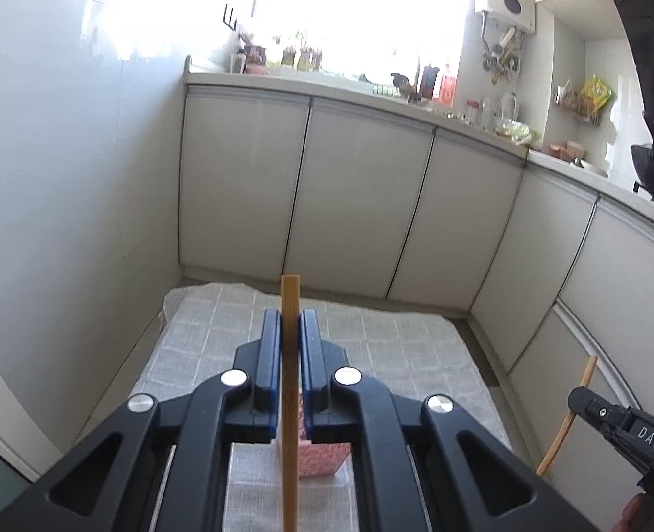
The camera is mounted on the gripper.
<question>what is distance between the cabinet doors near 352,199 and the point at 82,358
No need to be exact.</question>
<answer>About 0.86 m.</answer>
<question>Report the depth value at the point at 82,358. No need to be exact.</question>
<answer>About 0.48 m.</answer>
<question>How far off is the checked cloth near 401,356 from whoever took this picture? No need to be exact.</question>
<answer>About 0.53 m.</answer>
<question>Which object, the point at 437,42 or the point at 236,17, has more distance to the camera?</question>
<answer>The point at 437,42.</answer>
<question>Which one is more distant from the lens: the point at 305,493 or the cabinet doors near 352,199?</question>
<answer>The cabinet doors near 352,199.</answer>
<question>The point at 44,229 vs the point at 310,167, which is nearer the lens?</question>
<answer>The point at 44,229.</answer>
